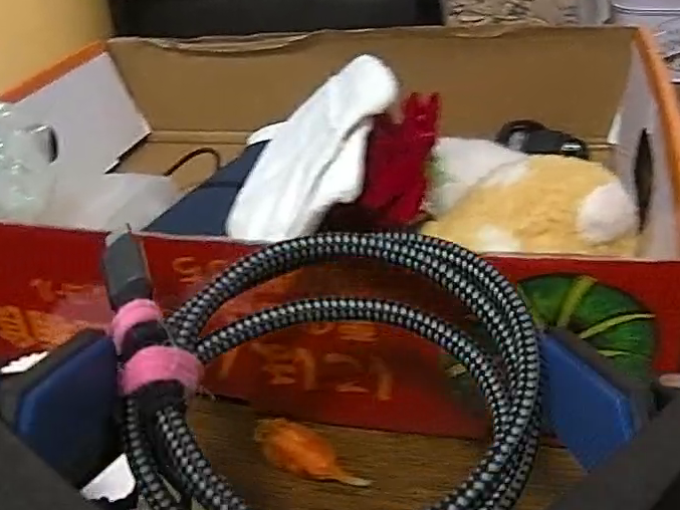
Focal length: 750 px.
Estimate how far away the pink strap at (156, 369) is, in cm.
13.9
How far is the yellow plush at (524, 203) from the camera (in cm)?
25.6
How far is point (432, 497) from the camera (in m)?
0.20
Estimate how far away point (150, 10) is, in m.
0.62
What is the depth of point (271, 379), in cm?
22.7
